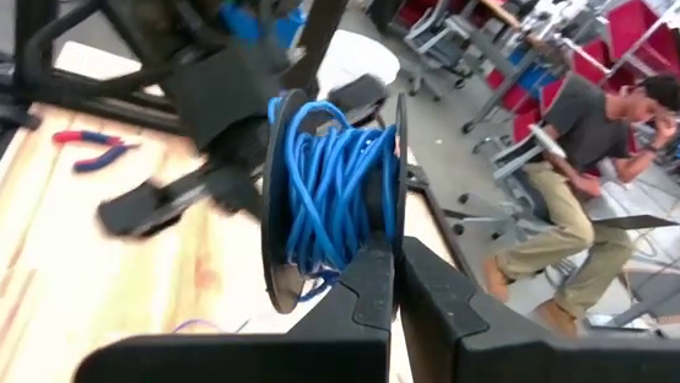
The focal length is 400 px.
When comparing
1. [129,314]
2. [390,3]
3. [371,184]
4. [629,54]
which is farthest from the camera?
[390,3]

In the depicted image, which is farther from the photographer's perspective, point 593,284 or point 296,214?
point 593,284

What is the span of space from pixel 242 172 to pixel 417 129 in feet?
10.04

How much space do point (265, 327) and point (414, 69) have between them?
139.94 inches

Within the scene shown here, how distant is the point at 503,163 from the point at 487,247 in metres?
0.52

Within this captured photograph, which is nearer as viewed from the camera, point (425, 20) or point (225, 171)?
point (225, 171)

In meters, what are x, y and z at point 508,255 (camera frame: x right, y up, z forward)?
(0.910, -0.347, 2.103)

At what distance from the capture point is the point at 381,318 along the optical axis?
62 millimetres

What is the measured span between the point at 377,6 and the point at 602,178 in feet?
9.46

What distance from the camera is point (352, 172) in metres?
0.11

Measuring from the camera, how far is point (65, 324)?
0.40m

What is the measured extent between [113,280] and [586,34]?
11.696ft

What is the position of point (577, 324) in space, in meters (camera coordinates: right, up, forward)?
(1.315, -0.738, 2.141)

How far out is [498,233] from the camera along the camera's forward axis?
2471mm

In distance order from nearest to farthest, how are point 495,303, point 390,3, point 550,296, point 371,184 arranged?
point 495,303 < point 371,184 < point 550,296 < point 390,3

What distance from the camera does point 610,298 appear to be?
2.65m

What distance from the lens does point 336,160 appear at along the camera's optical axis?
112 mm

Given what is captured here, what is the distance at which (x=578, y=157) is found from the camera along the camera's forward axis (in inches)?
82.90

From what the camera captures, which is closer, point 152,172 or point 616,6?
point 152,172

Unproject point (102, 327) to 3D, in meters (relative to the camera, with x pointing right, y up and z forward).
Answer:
(-0.241, -0.138, 0.415)

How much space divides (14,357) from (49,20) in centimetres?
39.1

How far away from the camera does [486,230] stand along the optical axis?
249.9cm

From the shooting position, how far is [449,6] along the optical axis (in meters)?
3.73
